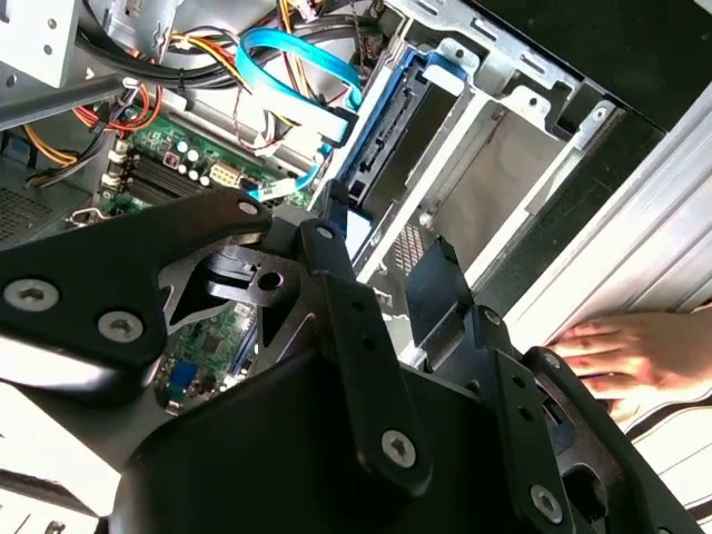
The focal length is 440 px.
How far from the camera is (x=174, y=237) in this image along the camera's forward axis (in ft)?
0.288

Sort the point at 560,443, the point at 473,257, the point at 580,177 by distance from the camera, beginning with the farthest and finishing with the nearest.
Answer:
1. the point at 473,257
2. the point at 580,177
3. the point at 560,443

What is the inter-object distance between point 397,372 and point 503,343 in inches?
1.95

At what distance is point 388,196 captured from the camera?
0.204 m

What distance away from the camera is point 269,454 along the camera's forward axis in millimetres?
63

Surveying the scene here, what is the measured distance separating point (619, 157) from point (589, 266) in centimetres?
25.2

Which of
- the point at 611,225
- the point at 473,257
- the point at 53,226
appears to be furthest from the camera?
the point at 611,225

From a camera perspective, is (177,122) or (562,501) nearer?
(562,501)

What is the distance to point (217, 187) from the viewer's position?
0.340 m

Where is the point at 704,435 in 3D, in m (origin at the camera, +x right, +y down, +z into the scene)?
(0.387, 0.189, 0.482)

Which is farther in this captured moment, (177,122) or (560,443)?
(177,122)

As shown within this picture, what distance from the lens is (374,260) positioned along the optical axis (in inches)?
8.63

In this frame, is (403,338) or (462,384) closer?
(462,384)

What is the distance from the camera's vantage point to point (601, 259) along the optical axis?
389 millimetres

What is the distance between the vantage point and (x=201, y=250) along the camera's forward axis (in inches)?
3.59

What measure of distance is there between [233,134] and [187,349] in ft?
0.717

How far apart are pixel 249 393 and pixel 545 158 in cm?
20.3

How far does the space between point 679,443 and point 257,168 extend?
55.6 cm

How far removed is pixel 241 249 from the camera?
0.103 metres

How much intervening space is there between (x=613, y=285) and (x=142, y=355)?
0.430m

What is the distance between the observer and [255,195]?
299 mm

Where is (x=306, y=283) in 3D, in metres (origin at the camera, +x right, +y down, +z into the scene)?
(-0.011, 0.004, 0.100)

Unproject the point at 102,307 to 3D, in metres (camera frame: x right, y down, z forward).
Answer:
(-0.039, 0.007, 0.067)
